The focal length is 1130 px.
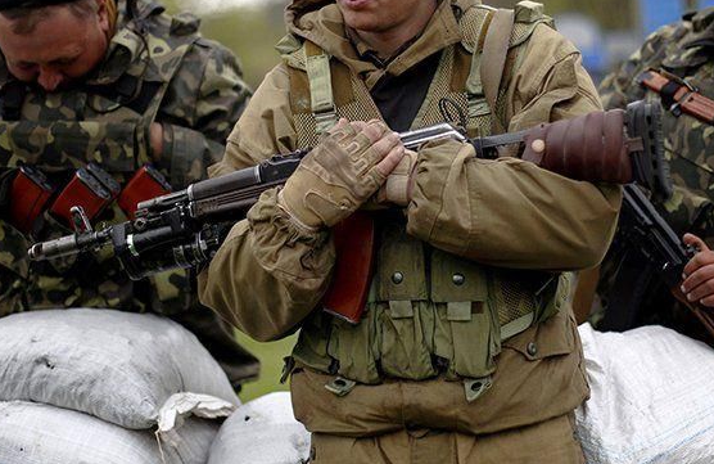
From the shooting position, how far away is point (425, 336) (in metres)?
2.63

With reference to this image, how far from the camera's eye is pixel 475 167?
2463mm

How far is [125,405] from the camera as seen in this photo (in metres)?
3.21

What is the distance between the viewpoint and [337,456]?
2744 millimetres

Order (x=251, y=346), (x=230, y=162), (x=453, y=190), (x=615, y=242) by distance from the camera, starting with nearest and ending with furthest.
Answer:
1. (x=453, y=190)
2. (x=230, y=162)
3. (x=615, y=242)
4. (x=251, y=346)

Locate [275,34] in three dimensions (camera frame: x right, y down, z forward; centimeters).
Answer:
(-293, -713, 4084)

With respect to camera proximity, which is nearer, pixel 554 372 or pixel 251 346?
pixel 554 372

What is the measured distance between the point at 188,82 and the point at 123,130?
0.30 meters

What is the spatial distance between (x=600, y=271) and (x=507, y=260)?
148cm

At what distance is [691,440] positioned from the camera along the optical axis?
3084mm

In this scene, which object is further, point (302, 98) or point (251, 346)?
point (251, 346)

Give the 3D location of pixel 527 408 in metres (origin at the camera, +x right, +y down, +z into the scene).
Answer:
(0.40, 0.41, 2.68)

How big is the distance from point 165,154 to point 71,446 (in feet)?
3.13

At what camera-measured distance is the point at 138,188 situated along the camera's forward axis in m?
3.45

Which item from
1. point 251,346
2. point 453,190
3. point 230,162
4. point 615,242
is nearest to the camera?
point 453,190

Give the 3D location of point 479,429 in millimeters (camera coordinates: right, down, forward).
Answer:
(287, 461, 2657)

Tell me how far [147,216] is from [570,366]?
44.1 inches

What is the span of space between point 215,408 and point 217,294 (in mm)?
879

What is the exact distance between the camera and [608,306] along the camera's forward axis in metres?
3.79

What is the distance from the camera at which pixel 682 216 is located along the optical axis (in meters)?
3.58

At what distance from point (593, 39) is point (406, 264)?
3691 cm

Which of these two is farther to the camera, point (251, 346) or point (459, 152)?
point (251, 346)

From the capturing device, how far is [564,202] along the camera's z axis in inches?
96.8
